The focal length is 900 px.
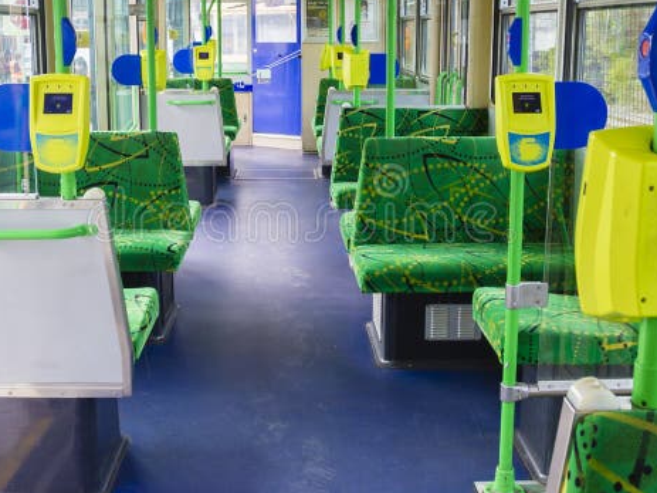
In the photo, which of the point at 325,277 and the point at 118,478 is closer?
the point at 118,478

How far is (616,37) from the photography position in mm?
3996

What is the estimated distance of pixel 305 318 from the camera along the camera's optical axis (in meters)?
4.93

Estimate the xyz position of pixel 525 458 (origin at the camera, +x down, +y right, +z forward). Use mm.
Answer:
(756, 705, 3292)

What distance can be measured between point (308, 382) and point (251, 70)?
9164 mm

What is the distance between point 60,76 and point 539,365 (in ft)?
5.95

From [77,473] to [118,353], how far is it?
0.46m

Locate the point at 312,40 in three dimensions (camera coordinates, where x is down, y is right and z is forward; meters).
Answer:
(-2.77, -0.21, 12.00)

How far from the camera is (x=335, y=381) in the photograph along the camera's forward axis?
4.05 meters

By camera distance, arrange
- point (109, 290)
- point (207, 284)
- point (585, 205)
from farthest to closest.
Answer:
point (207, 284), point (109, 290), point (585, 205)

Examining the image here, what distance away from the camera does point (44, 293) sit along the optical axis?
9.00 feet

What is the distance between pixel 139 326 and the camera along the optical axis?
3.14 m

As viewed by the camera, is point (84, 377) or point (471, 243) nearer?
point (84, 377)

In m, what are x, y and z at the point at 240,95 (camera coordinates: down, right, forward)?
(-2.08, -1.22, 12.33)

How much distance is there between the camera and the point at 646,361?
4.26ft

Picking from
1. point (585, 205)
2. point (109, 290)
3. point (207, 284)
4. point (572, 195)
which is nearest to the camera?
point (585, 205)

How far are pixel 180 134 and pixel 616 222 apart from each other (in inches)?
253

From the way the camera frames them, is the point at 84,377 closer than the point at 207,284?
Yes

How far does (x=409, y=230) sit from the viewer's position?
14.2 feet

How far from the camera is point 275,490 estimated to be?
10.1ft

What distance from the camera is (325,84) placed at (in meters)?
10.4

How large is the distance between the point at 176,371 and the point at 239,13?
29.8 feet

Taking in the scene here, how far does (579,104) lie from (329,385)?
5.62 ft
